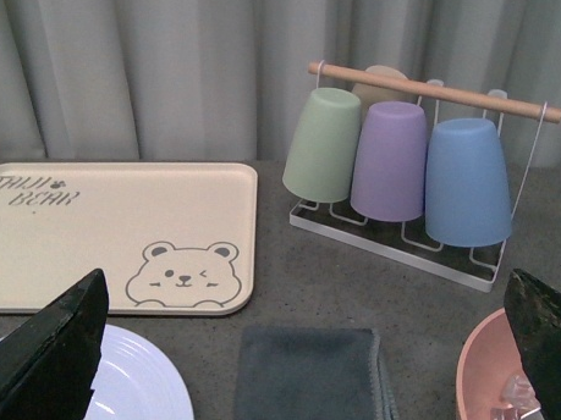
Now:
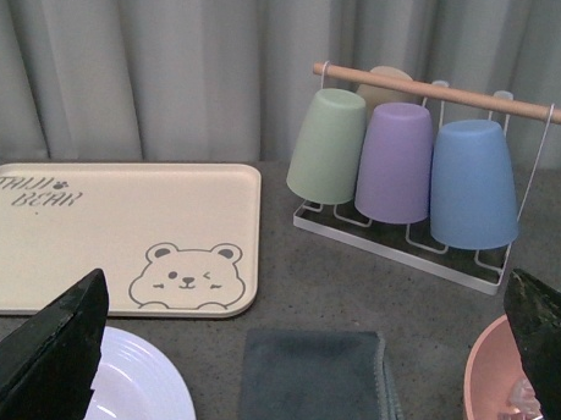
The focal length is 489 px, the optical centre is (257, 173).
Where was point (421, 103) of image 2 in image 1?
[416, 101]
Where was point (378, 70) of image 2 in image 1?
[373, 69]
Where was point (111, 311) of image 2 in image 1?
[110, 310]
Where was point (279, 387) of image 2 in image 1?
[274, 384]
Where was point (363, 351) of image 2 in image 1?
[358, 347]
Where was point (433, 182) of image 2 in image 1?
[427, 180]
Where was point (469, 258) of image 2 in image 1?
[464, 255]
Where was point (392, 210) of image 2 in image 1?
[388, 208]
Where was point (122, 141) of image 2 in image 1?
[119, 140]
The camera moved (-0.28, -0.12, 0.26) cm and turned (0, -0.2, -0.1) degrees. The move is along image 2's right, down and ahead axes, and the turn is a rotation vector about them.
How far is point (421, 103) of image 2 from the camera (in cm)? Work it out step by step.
Same point in image 1: (416, 101)
Lens distortion: small
Without the rotation = (416, 101) rotated by (0, 0.2, 0.1) degrees = (418, 101)
Parallax in x = 418 − 421 = -3 px, too small to triangulate
Depth ≈ 51.6 cm
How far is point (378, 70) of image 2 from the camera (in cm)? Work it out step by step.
Same point in image 1: (373, 69)
Lens distortion: small
Without the rotation = (373, 69) rotated by (0, 0.2, 0.1) degrees = (375, 69)
Parallax in x = 375 − 378 = -3 px, too small to triangulate
Depth ≈ 57.5 cm
